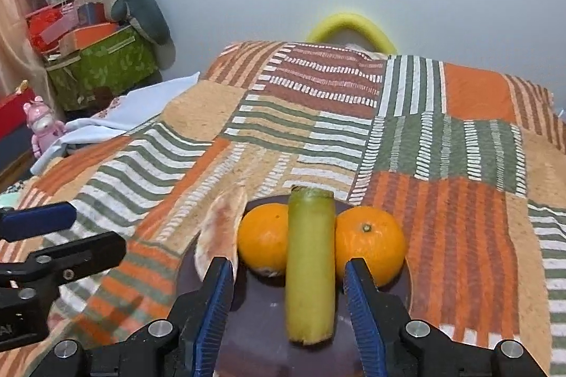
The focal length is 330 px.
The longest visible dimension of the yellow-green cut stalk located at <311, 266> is 10.9 cm.
